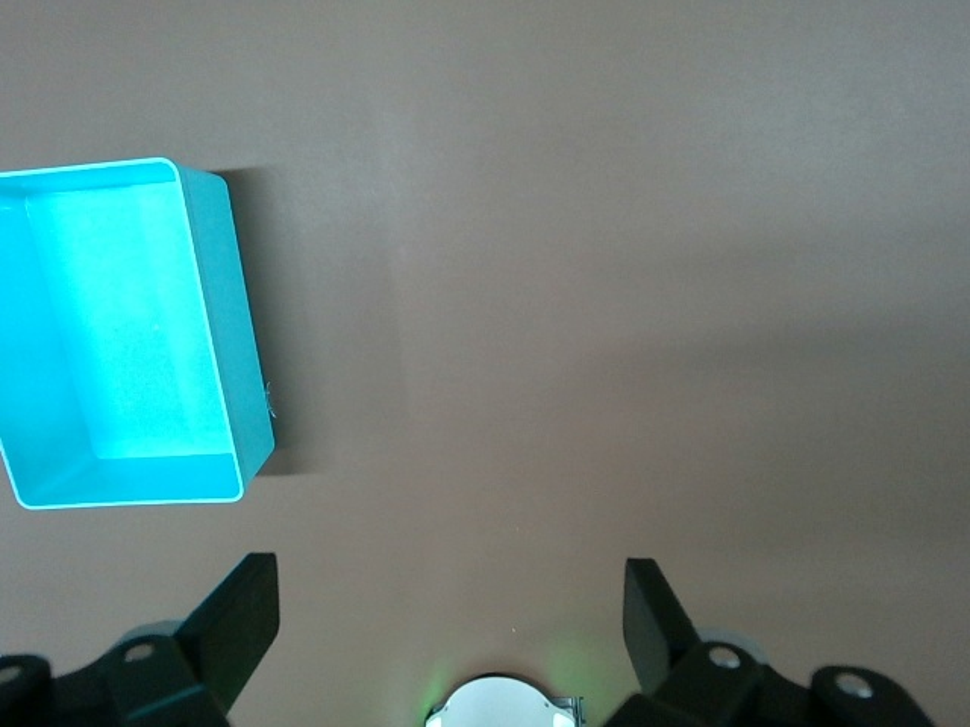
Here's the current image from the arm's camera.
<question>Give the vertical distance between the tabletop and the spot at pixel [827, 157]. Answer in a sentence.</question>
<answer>It's 0.0 centimeters up.</answer>
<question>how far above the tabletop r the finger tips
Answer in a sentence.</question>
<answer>The drop is 46.5 centimeters.</answer>
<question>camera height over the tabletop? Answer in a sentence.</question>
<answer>The camera is at 60.7 centimeters.</answer>
